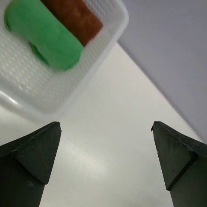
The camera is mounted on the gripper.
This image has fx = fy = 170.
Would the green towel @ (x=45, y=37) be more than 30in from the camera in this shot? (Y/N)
N

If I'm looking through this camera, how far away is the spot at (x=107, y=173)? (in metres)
Maybe 0.482m.

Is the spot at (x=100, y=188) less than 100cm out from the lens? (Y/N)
Y

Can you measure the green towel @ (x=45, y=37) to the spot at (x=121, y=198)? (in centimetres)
Close to 48.0cm.

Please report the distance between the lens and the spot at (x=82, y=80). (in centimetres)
It's 34.8cm away.

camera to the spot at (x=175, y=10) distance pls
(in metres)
I'd say 0.378m.

